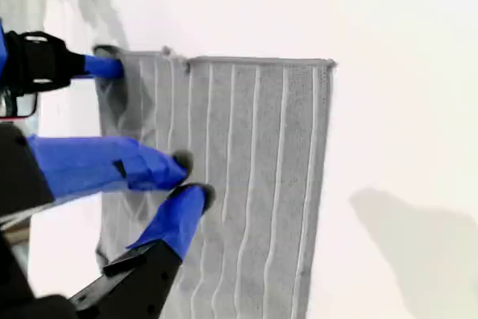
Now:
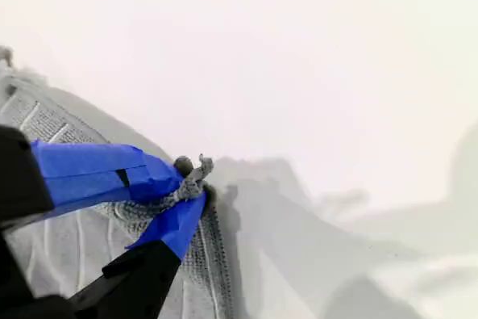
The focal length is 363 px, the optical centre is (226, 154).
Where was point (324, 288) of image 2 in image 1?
[404, 220]
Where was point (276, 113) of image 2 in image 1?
[370, 85]
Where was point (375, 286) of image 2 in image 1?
[445, 215]
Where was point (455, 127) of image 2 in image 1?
out of view
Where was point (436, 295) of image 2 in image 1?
out of view
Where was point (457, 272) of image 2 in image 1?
out of view
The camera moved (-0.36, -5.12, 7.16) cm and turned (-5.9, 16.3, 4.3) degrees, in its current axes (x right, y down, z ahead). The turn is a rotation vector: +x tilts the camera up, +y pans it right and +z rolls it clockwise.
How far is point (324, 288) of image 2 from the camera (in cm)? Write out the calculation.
Match in image 1: (404, 220)
Lens distortion: small
With the camera's turn undone = (404, 220) rotated by (5.9, -16.3, -4.3) degrees = (290, 169)
Parallax in y = 169 - 288 = -119 px
Pixels from centre = 169 - 154 = 15 px
Depth = (focal length * move down - pixels from centre * move ahead) / parallax = (363 * (-5.12) - 15 * 7.16) / (-119) = (-1858.56 - 107.4) / (-119) = -1965.96 / (-119) = 16.5 cm
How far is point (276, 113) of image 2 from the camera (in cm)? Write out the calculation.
Match in image 1: (370, 85)
Lens distortion: small
With the camera's turn undone = (370, 85) rotated by (5.9, -16.3, -4.3) degrees = (255, 45)
Parallax in y = 45 - 113 = -68 px
Pixels from centre = 45 - 154 = -109 px
Depth = (focal length * move down - pixels from centre * move ahead) / parallax = (363 * (-5.12) - (-109) * 7.16) / (-68) = (-1858.56 - (-780.44)) / (-68) = -1078.12 / (-68) = 15.9 cm
